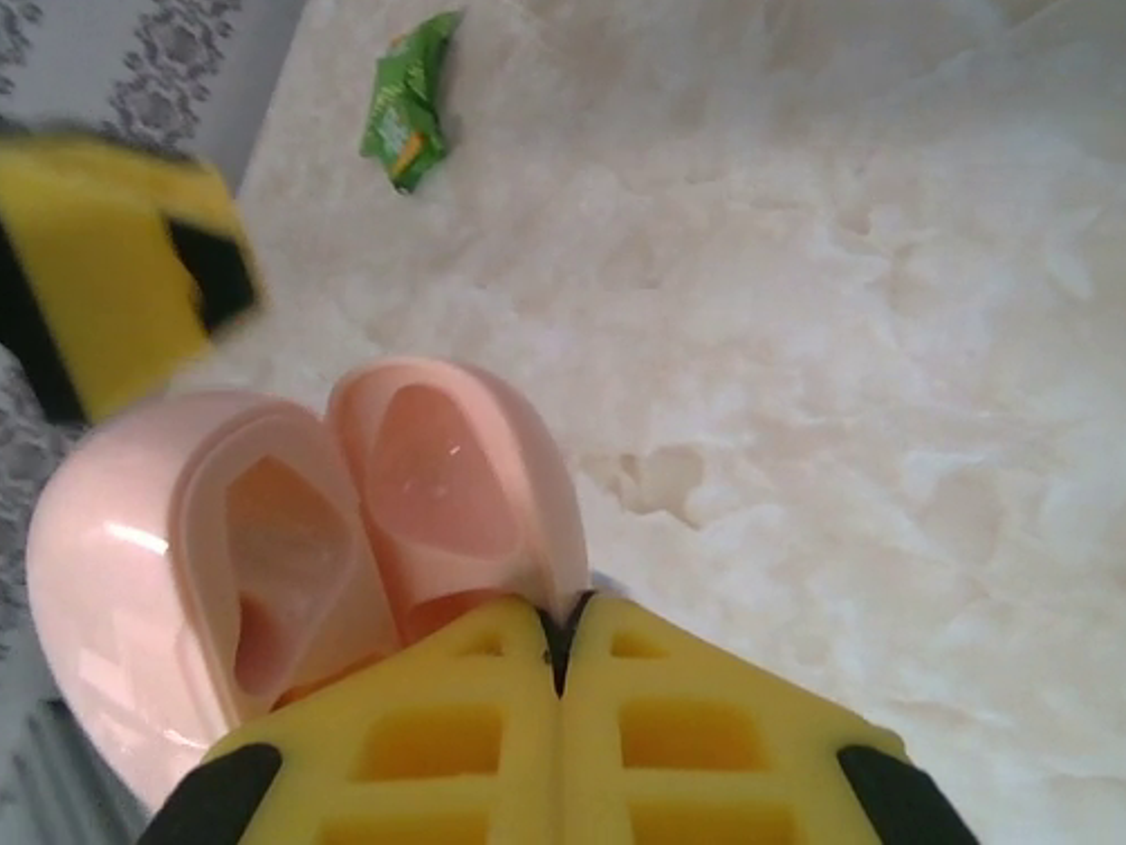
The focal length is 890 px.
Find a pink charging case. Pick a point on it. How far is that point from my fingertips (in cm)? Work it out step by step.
Where the fingertips would meet: pixel (564, 649), depth ≈ 9.3 cm
Pink charging case: pixel (236, 548), depth ≈ 7.8 cm
Forward = object depth − fingertip depth = 7.8 − 9.3 = -1.5 cm
Right of the fingertips ≈ -2.9 cm
Down from the fingertips ≈ -1.5 cm
Distance = √(forward² + right² + down²) = √((-1.5)² + (-2.9)² + (-1.5)²) = 3.6 cm
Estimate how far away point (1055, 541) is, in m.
0.21
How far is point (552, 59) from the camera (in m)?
0.44
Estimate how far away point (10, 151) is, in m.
0.16
